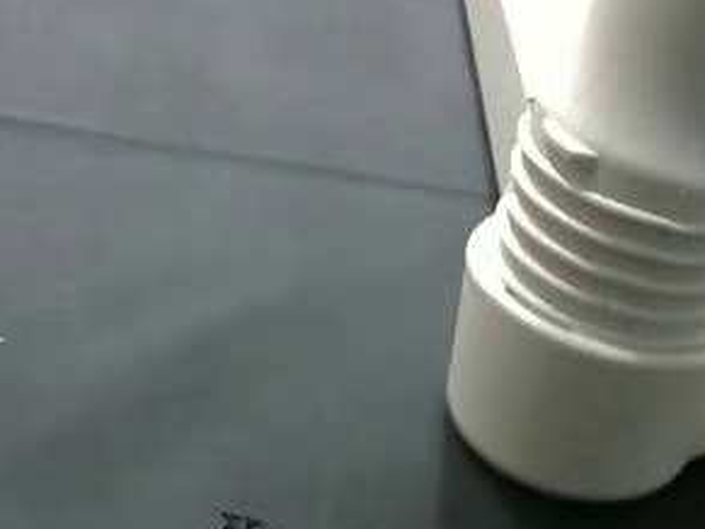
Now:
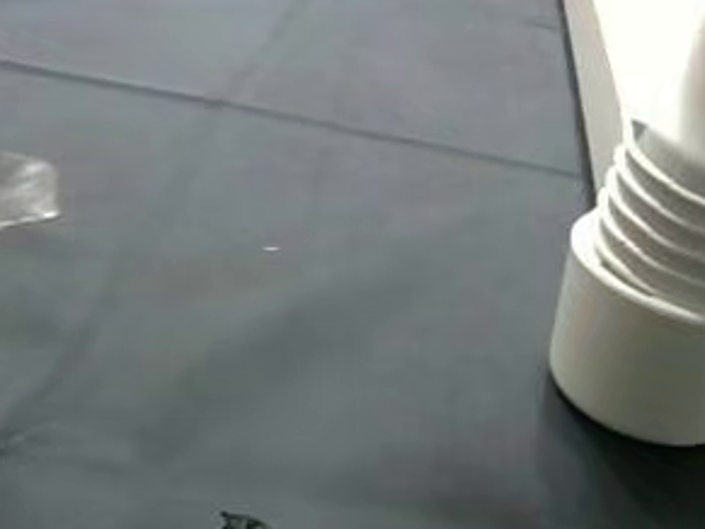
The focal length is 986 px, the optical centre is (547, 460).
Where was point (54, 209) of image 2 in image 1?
out of view
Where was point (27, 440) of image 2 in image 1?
out of view
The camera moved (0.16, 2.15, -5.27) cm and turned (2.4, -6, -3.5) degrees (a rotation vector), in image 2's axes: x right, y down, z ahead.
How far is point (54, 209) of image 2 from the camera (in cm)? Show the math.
In image 1: out of view, so can't triangulate
Depth by eye ~ 24.8 cm
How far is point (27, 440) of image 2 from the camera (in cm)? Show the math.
In image 1: out of view, so can't triangulate
Depth by eye ~ 18.1 cm
